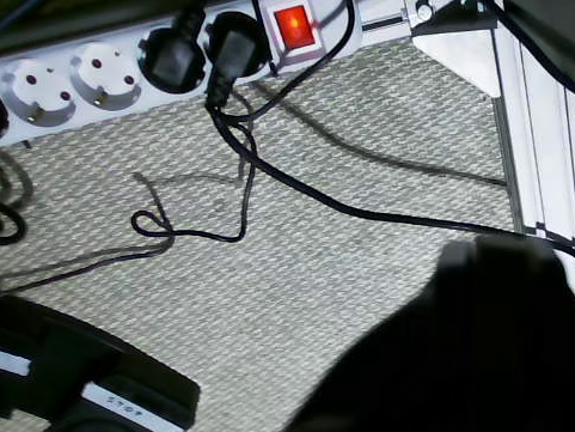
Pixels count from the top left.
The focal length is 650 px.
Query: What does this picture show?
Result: It shows a white power strip with black plugs and cables above a grey textured surface, with dark gripper parts in the foreground.
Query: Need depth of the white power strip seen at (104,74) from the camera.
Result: 48.7 cm.
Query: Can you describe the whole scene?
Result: A white power strip with a lit red switch runs along the top, with black plugs in some sockets and others left empty. Black cables trail across a grey woven-looking surface, and a metal frame stands on the right. At the bottom are a dark shape on the right and a black object on the left with a white label reading "STOP".
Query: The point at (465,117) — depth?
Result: 56.0 cm.
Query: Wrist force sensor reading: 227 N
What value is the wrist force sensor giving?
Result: 227 N
